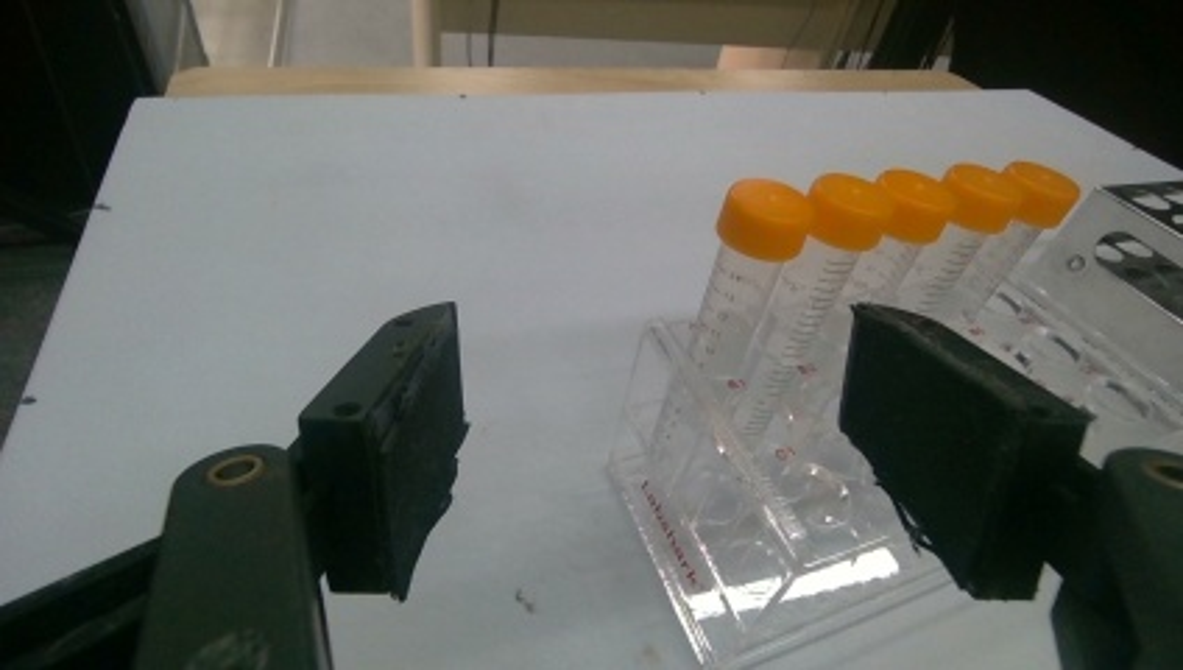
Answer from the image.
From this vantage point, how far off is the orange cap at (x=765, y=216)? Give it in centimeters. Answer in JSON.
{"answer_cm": 13.6}
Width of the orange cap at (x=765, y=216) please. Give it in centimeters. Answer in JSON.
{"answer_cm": 1.9}
